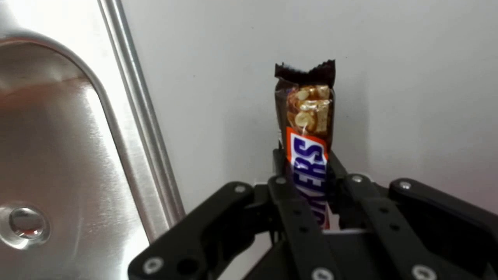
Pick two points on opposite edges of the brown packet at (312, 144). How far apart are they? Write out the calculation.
Real span: about 2.5 cm
Opposite edges: (281, 144), (331, 144)
Span in the image = 331 - 281 = 50 px
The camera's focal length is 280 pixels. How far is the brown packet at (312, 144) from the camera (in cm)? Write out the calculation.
Depth = focal length * real span / span in the image = 280 * 2.5 / 50 = 14.0 cm
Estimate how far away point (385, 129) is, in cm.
20.8
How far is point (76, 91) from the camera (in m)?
0.196
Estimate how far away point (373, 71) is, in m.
0.196
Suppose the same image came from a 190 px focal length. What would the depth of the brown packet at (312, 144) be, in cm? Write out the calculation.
Depth = focal length * real span / span in the image = 190 * 2.5 / 50 = 9.5 cm
